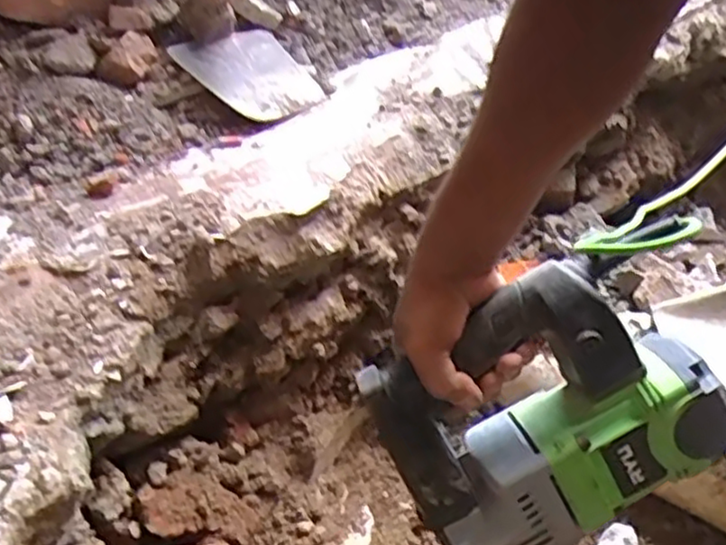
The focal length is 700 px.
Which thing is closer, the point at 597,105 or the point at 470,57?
the point at 597,105

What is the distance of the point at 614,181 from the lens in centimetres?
99.2

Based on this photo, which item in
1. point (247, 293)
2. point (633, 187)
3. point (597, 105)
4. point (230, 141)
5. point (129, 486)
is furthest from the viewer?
point (633, 187)

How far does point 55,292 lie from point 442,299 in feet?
1.060

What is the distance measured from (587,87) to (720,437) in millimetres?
278

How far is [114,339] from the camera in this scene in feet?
1.812

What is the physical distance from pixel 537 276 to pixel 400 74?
19.41 inches

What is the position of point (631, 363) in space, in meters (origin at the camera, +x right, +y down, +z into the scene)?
(0.195, 0.066, 0.505)

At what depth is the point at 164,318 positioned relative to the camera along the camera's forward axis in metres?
0.609

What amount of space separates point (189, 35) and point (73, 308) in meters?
0.433

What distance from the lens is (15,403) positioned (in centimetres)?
50.0

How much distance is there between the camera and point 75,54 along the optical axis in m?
0.753

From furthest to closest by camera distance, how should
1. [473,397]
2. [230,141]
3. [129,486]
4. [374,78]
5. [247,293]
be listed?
[374,78] > [230,141] > [247,293] > [129,486] > [473,397]

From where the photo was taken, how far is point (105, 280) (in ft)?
1.915

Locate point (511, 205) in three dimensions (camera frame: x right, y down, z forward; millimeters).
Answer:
(99, -44, 461)

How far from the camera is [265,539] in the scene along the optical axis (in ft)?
2.122

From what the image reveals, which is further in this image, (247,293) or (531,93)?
(247,293)

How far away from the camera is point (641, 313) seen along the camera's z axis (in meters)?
0.849

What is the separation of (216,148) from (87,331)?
0.283 meters

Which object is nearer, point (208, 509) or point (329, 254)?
point (208, 509)

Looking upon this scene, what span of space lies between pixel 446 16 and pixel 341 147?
17.65 inches

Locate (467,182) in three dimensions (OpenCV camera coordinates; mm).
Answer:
(68, -58, 453)

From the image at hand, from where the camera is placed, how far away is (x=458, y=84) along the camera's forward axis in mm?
884
